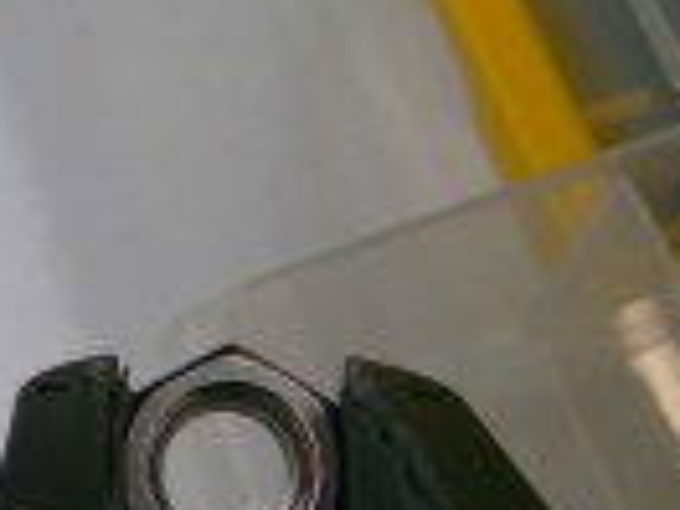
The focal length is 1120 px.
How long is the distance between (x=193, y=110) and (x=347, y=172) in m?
0.045

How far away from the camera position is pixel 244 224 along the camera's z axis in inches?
11.64

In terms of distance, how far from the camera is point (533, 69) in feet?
0.952

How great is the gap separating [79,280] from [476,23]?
118 millimetres

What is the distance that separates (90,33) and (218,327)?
0.164 meters

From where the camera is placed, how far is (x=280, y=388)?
0.107 metres

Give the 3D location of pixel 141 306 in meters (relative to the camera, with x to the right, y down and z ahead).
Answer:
(-0.051, 0.013, 0.285)

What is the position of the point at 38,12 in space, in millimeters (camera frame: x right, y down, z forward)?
(-86, -69, 318)

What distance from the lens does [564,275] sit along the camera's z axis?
0.231 meters

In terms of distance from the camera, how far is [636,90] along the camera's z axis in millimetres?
257

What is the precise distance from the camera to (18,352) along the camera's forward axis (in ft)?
0.909

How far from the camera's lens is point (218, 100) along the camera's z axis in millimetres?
310

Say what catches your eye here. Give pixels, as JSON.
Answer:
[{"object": "large hex nut", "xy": [229, 461]}]

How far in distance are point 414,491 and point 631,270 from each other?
0.419 feet

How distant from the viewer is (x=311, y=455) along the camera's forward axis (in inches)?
4.10
